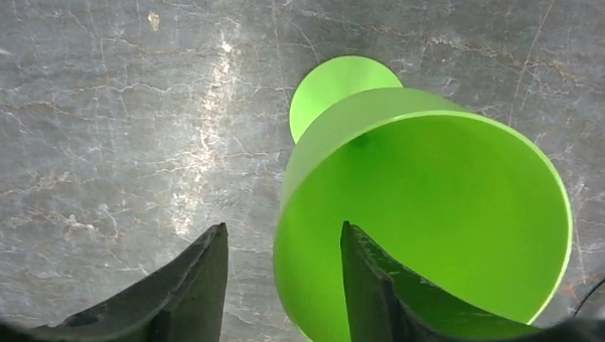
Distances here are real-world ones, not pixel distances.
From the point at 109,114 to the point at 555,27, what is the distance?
0.274m

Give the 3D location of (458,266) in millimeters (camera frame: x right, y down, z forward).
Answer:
(56, 34, 157)

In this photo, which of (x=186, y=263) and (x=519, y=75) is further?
(x=519, y=75)

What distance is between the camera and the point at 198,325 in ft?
0.324

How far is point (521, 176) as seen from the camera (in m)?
0.130

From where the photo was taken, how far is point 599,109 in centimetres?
27.5

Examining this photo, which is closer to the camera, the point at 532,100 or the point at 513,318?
the point at 513,318

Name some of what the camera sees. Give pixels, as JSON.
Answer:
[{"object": "green wine glass", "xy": [430, 230]}]

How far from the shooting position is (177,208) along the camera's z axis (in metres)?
0.295

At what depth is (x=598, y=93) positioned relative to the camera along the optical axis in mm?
272

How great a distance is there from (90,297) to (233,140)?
0.167m

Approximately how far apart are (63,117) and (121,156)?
0.139 ft

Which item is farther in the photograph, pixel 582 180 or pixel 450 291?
pixel 582 180

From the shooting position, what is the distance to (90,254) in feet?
1.007

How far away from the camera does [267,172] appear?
28.7 centimetres

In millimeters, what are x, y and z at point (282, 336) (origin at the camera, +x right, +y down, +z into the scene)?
(-16, 128, 332)

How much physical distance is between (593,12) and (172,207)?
11.20 inches

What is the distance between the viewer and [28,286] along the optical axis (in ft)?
1.035
